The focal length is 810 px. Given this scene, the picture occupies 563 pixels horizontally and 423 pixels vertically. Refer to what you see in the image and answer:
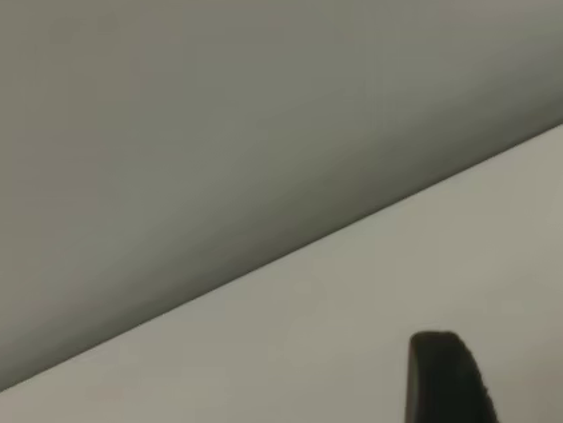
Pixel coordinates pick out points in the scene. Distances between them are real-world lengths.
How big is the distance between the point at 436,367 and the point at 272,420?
31.9cm

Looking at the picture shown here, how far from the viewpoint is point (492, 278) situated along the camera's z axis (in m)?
0.443

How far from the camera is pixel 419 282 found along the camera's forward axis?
1.483 feet

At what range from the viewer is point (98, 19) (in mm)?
374

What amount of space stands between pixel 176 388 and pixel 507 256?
19.4 cm

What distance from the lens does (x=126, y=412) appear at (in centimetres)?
44.0

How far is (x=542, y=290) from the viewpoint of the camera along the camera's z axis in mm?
432

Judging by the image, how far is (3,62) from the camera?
368mm

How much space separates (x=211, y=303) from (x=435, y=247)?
13.3 centimetres

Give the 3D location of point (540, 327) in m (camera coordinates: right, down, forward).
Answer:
(0.131, 0.059, 0.417)

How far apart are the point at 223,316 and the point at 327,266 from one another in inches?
2.63

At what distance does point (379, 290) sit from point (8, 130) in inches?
8.35

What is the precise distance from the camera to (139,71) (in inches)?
15.91

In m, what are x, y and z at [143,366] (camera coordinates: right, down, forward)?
(-0.077, 0.086, 0.457)

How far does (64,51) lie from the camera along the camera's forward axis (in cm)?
37.7

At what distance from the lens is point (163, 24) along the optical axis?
39.2 cm

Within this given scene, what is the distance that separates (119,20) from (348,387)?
21.4cm

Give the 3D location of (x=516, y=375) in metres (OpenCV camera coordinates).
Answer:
(0.114, 0.080, 0.400)
